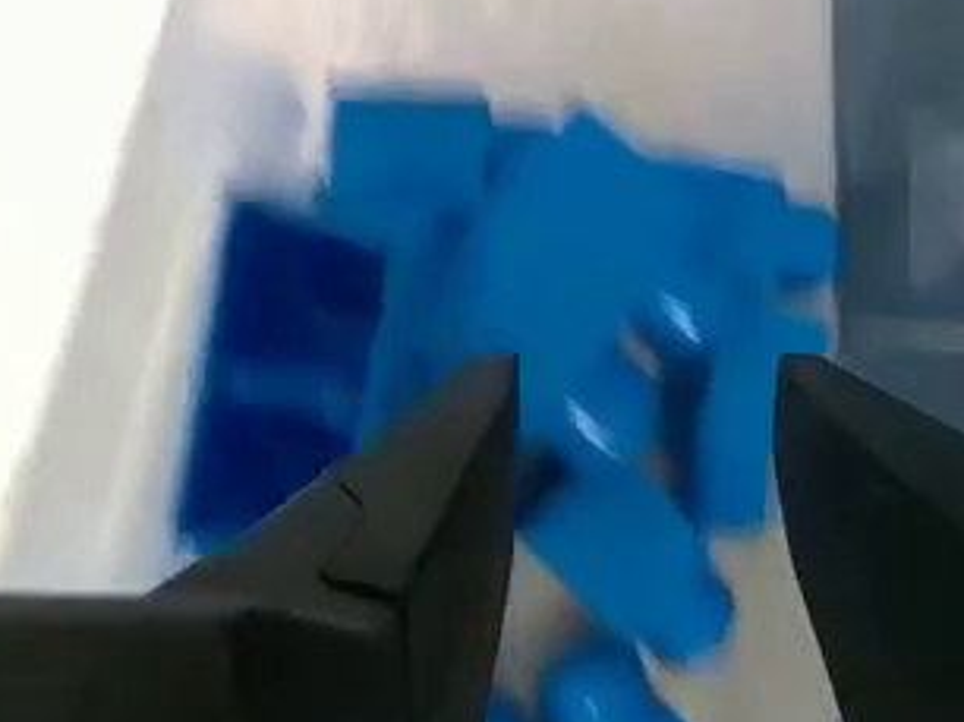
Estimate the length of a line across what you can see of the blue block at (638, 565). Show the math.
Physical size ≈ 3.1 cm
Opposite edges: (588, 611), (686, 523)
Apparent size = sqrt((686 - 588)^2 + (611 - 523)^2) = 132 px
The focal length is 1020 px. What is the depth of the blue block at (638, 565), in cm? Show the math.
Distance from the camera = focal length * physical size / apparent size = 1020 * 3.1 / 132 = 24.0 cm
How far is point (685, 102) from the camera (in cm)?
29.9
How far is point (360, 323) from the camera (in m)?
0.204
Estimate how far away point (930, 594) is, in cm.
6.9
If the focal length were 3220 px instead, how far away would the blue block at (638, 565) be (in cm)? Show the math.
Distance from the camera = focal length * physical size / apparent size = 3220 * 3.1 / 132 = 75.6 cm
